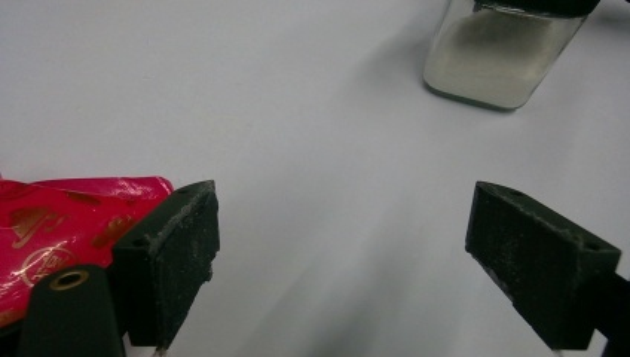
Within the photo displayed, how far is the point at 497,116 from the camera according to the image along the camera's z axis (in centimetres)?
21.8

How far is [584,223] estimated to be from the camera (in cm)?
16.8

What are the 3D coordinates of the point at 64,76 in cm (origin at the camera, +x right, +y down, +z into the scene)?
(-17.1, -6.9, 21.9)

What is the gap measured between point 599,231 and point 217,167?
0.668 ft

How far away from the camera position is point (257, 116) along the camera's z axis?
0.667ft

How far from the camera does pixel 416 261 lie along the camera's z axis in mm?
149

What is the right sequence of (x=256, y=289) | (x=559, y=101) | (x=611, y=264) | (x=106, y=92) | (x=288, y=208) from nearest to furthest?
(x=611, y=264) → (x=256, y=289) → (x=288, y=208) → (x=106, y=92) → (x=559, y=101)

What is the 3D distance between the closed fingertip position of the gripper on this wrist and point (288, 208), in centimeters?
5.6

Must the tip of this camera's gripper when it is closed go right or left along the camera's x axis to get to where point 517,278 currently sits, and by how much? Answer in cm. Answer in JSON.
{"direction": "right", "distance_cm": 4.0}

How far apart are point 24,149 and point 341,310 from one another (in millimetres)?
191

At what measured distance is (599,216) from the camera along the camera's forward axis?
0.17m

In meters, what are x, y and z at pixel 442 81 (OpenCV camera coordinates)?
(0.087, -0.066, 0.218)

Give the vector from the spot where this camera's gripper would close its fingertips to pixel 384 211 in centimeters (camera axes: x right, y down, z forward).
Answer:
(2.5, 1.1, 5.3)

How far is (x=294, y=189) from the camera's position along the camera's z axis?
170 millimetres

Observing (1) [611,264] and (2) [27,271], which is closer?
(1) [611,264]

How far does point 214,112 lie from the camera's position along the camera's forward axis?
20.4cm

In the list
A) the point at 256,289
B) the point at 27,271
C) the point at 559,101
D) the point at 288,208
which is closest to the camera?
the point at 27,271

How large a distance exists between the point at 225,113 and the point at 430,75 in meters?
0.14

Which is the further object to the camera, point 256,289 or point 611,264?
point 256,289

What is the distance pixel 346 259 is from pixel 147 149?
127mm

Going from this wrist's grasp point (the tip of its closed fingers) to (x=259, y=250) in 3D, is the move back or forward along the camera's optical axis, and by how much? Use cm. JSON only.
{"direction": "forward", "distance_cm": 3.5}

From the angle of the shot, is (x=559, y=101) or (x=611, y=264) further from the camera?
(x=559, y=101)

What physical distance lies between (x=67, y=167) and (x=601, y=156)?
0.31 metres

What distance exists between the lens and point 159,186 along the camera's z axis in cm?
13.2

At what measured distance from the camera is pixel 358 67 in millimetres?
245

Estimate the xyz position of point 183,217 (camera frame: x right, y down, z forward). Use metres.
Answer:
(-0.031, 0.010, 0.077)

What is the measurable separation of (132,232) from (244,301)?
77 millimetres
